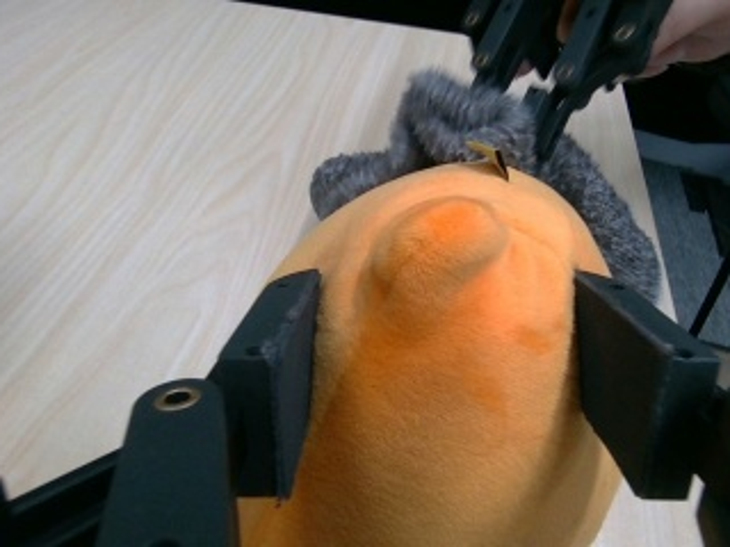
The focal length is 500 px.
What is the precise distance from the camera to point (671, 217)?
4.136ft

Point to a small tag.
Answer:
(491,158)

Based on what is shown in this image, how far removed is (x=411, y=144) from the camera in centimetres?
16.7

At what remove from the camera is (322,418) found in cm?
8.7

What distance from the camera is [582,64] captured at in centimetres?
16.9

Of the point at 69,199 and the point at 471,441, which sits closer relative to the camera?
the point at 471,441

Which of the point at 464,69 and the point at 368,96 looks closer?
the point at 368,96

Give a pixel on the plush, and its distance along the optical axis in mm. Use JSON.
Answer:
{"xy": [452, 343], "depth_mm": 81}

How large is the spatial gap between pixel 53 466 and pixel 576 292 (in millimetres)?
197

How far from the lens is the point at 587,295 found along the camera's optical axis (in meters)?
0.087

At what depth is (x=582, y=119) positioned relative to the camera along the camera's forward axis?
351 millimetres

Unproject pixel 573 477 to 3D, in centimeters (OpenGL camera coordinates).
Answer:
(3.8, -3.7, -8.6)

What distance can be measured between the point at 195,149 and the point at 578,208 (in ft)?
0.772

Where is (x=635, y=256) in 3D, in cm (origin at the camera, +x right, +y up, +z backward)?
(11.8, 0.7, -20.7)

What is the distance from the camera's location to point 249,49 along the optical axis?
1.348 feet

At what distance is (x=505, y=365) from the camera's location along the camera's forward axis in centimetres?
8.1

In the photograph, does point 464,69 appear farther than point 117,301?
Yes

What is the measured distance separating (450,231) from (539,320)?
0.074ft

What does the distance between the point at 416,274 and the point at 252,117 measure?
0.298 meters
